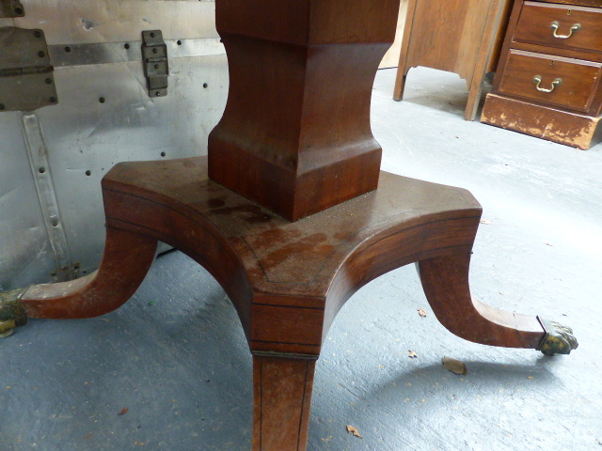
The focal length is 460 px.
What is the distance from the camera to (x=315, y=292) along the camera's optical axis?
1.46ft

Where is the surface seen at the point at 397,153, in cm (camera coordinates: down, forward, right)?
(-29, 188, 39)

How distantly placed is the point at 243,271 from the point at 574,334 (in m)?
0.81

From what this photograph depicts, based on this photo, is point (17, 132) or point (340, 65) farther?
point (17, 132)

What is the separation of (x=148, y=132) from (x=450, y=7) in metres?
2.03

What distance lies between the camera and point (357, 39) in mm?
516

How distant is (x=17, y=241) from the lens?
0.86 metres

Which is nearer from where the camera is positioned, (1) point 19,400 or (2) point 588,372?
(1) point 19,400

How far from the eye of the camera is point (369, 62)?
1.86 feet

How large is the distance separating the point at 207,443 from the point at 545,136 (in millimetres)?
2116

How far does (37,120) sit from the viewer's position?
0.80 meters

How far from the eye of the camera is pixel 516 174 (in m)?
1.76

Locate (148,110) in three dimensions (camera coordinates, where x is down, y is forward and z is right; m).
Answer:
(-0.23, 0.94, -0.31)

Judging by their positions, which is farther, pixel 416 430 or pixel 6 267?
pixel 6 267

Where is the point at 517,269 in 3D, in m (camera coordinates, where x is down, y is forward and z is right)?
(0.11, 1.17, 0.55)

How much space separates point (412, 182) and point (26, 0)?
66 cm

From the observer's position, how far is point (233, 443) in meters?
0.69

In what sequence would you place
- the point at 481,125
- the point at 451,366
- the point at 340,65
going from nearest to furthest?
the point at 340,65, the point at 451,366, the point at 481,125

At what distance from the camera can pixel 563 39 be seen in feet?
6.64

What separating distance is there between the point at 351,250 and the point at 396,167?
1280 mm

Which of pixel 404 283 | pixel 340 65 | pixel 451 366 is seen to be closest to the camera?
pixel 340 65

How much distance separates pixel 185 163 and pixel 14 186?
1.09ft

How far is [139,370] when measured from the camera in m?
0.79
